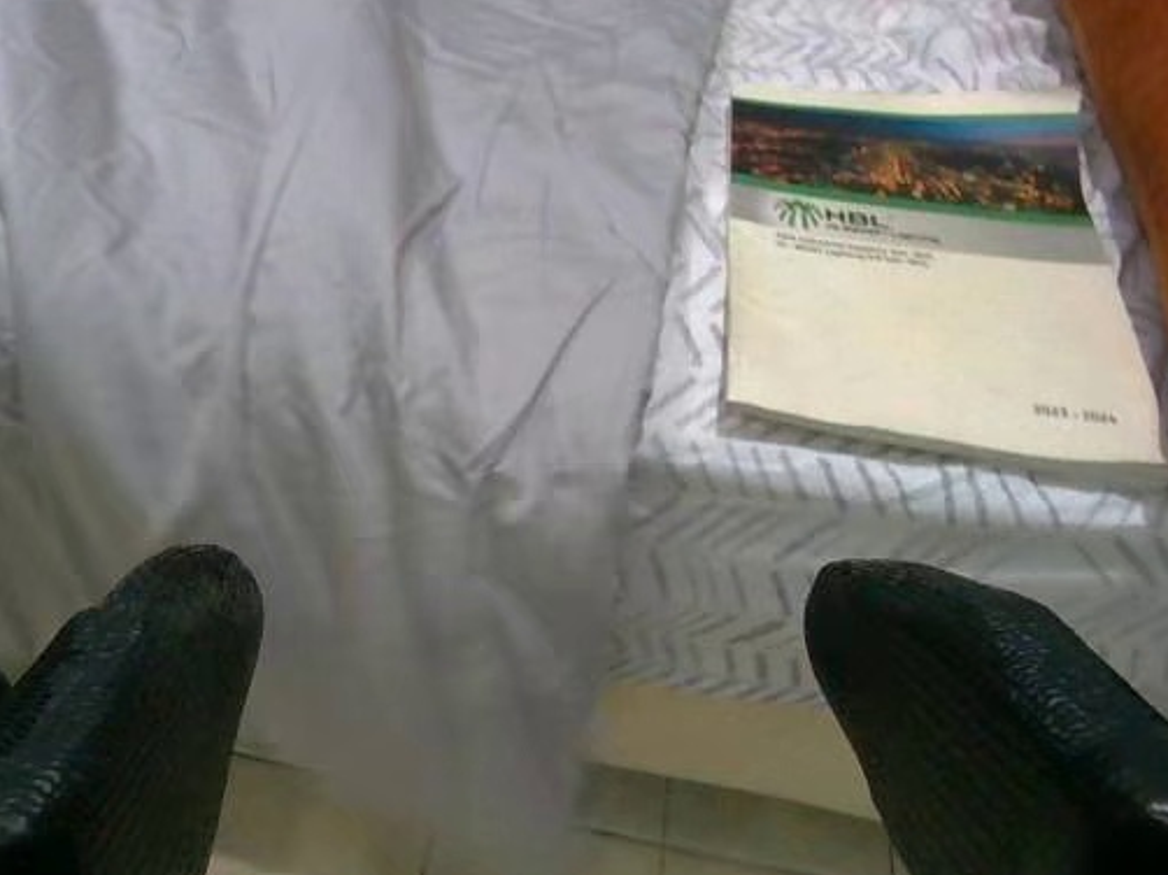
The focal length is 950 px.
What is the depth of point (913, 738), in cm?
8.3
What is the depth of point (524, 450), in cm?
45.1
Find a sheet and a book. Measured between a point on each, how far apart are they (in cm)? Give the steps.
Sheet: pixel (745, 503), depth ≈ 44.4 cm
Book: pixel (927, 294), depth ≈ 48.5 cm
Offset across the image ≈ 15.1 cm
Depth offset = 48.5 − 44.4 = 4.1 cm
Distance = √(offset across the image² + depth offset²) = √(15.1² + 4.1²) = 15.6 cm
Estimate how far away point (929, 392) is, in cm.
44.6
